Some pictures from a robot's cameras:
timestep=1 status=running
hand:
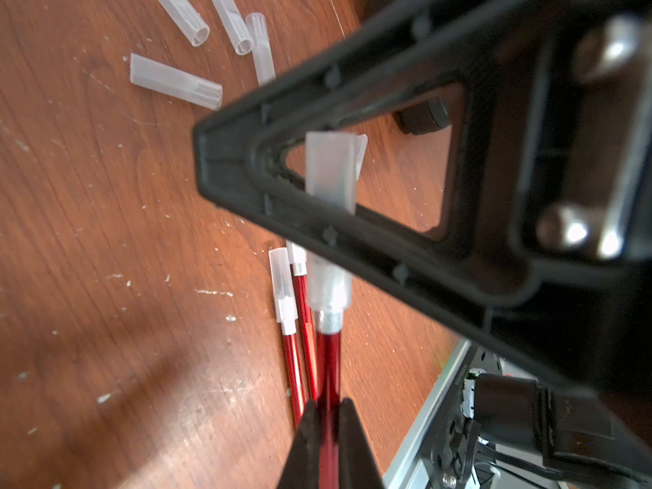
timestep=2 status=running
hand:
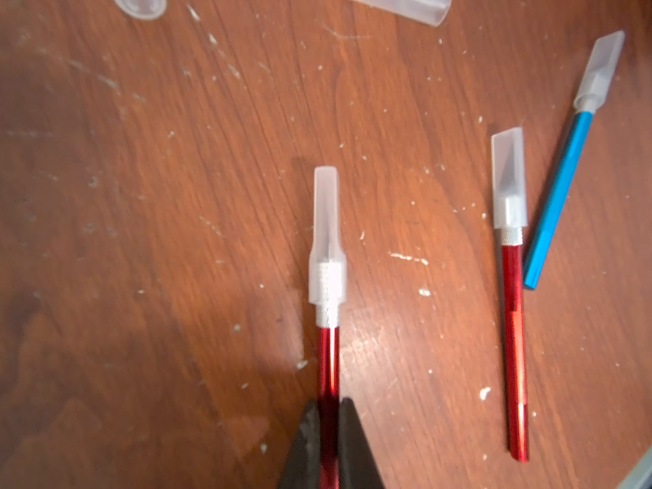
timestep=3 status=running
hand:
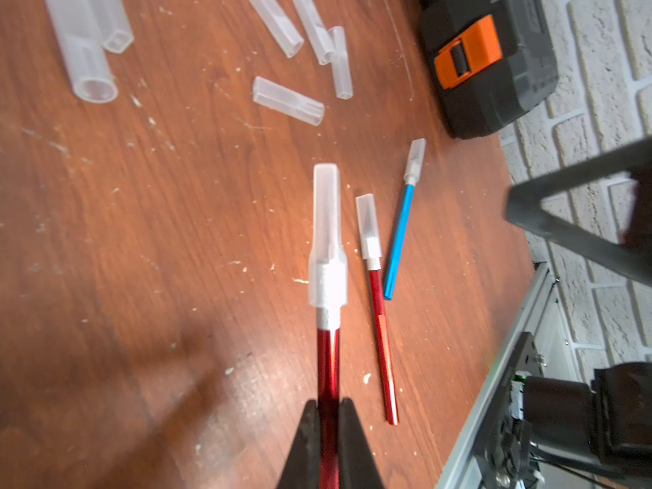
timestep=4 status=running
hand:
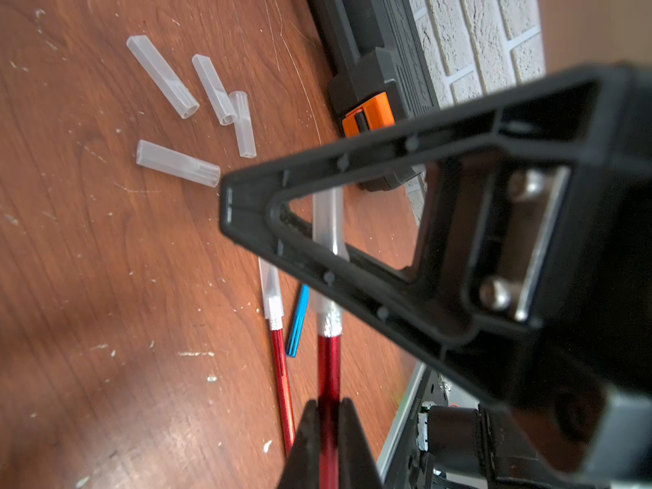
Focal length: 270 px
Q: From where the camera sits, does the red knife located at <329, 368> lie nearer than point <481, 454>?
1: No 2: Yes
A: 2
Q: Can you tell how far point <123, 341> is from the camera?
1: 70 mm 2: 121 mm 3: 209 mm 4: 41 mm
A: 2
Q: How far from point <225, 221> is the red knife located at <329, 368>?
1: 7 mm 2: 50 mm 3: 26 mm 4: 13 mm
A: 2
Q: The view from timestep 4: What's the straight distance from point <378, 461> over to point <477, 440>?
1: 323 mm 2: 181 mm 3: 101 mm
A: 3
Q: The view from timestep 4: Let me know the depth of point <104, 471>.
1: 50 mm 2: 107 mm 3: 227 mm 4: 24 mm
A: 2
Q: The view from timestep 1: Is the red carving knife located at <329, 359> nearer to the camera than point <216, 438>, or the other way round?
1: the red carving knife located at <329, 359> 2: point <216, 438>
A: 1
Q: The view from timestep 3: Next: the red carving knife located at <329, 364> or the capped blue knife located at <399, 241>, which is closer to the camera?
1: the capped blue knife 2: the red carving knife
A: 2
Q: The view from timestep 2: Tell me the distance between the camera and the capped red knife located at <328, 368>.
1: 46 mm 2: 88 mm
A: 2
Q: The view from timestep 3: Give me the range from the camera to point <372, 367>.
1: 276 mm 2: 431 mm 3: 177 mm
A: 3
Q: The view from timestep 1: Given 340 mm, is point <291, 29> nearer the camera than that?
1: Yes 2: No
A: 1
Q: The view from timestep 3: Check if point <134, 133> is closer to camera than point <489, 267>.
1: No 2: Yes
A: 2
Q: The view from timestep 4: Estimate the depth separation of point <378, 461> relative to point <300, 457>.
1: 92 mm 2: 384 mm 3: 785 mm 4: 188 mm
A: 4
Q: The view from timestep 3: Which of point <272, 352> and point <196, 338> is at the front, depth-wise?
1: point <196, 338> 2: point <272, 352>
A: 1
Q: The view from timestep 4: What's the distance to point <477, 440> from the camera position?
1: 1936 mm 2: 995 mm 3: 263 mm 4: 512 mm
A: 3
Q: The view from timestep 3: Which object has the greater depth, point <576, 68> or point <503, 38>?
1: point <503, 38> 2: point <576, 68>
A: 2
